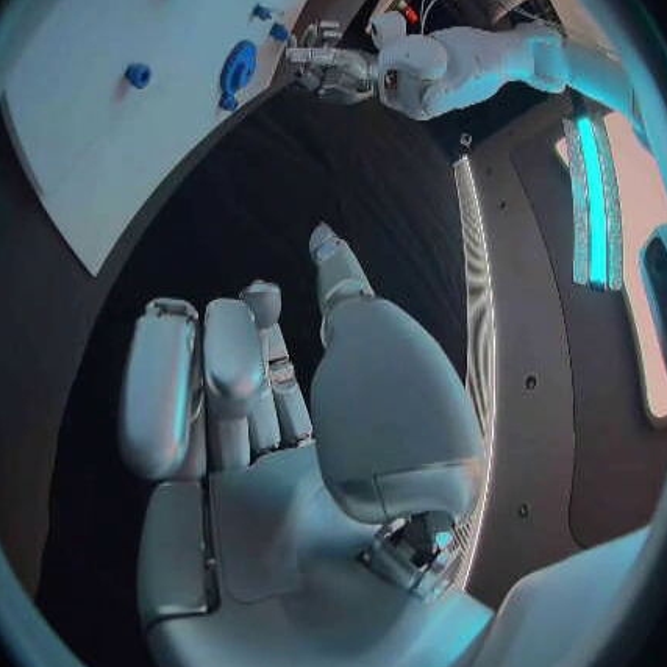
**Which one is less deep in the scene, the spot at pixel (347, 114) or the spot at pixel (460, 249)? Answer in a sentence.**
That would be the spot at pixel (347, 114).

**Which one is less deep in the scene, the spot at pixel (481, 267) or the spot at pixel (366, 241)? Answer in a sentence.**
That would be the spot at pixel (366, 241).

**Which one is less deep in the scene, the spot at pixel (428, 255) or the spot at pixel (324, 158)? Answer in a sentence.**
That would be the spot at pixel (324, 158).

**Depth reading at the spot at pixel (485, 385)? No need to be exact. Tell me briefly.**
Roughly 1.3 metres.

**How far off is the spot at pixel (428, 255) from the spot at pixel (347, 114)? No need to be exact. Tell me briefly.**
Just about 0.9 metres.

